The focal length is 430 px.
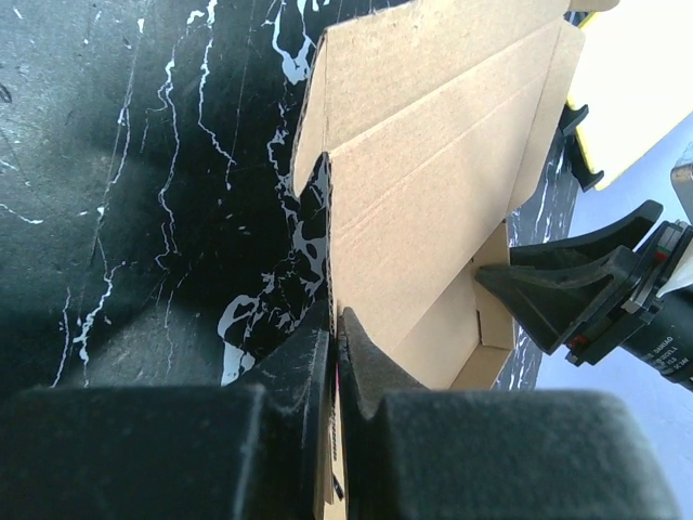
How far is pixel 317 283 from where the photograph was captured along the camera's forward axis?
0.21 metres

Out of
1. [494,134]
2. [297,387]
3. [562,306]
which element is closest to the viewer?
[297,387]

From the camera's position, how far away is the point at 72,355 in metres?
0.13

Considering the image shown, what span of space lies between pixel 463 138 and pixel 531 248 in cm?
18.1

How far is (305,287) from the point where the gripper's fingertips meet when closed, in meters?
0.06

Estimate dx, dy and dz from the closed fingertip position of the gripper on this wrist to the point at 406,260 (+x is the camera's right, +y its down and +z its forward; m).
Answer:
(0.030, -0.020, 0.026)

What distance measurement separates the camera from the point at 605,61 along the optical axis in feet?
1.22

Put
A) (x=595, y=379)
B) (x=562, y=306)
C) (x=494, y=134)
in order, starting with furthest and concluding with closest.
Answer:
(x=595, y=379), (x=562, y=306), (x=494, y=134)

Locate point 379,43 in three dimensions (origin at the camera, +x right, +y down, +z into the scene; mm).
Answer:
(10, -55, 106)

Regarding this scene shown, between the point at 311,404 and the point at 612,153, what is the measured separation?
0.56m

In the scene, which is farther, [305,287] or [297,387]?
[305,287]

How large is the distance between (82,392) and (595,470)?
0.127 ft

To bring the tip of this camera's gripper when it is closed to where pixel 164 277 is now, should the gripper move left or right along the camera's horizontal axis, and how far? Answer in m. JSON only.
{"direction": "left", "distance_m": 0.061}

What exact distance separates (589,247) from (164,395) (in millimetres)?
314

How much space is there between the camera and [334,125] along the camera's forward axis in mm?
105

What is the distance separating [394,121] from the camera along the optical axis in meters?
0.13

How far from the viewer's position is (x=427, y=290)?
0.21 meters

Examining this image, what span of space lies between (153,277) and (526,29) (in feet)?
0.59

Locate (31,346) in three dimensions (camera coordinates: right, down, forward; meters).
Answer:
(-0.090, 0.024, 0.123)

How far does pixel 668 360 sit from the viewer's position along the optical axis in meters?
0.25

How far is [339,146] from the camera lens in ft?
0.36

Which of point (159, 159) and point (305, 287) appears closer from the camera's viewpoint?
point (159, 159)

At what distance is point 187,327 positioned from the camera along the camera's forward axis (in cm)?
16.2

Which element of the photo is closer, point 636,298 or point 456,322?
point 636,298

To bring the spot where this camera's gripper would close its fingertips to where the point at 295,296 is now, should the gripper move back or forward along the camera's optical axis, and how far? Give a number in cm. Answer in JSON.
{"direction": "forward", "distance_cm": 5.4}

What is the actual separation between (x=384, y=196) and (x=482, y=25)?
6.9cm

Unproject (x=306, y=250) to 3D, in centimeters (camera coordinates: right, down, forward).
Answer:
(-1.5, -0.6, 20.4)
